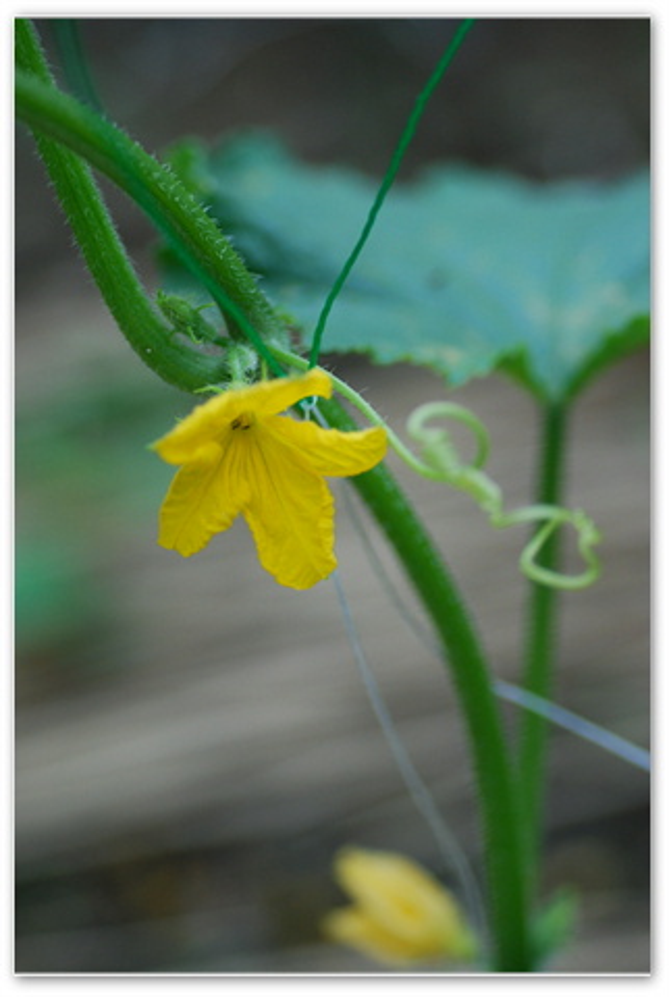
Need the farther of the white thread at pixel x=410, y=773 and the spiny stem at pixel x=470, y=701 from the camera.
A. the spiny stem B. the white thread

B

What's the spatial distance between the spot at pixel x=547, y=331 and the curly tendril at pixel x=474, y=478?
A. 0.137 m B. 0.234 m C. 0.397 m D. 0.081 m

A

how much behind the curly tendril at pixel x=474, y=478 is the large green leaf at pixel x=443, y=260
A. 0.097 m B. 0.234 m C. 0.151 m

C

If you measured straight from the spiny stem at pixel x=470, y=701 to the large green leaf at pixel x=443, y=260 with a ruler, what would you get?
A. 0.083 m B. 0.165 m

B

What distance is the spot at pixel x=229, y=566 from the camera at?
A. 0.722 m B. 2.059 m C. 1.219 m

A

